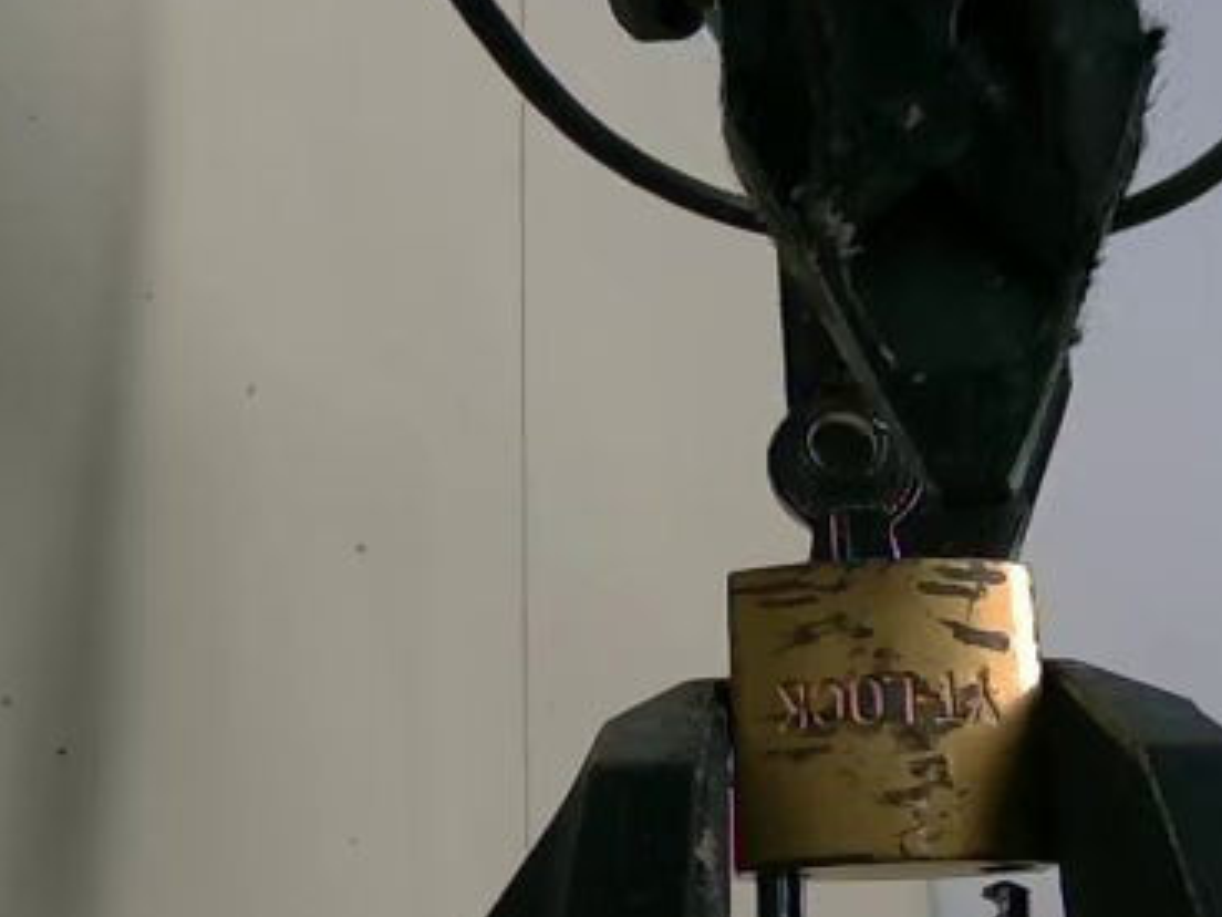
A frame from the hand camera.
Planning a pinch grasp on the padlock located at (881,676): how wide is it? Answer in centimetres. ~2.2 centimetres.
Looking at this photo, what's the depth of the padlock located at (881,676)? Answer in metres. ~0.094 metres.
